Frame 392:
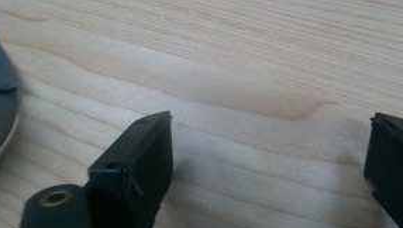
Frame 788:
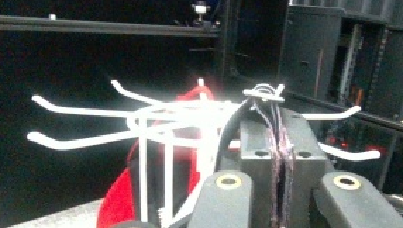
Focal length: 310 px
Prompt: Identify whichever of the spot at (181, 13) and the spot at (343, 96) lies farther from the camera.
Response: The spot at (343, 96).

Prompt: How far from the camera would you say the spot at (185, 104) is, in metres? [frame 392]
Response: Roughly 0.122 m.

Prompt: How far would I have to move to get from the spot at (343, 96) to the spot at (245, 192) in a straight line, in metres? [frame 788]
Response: Roughly 1.943 m.

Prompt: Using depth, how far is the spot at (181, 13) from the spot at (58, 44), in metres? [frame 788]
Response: Roughly 0.547 m.

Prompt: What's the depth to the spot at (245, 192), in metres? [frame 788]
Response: Roughly 0.068 m.

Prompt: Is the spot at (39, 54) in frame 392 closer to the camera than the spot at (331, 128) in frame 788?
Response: Yes.

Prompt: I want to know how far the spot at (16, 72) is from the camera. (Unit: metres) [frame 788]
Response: Roughly 1.231 m.

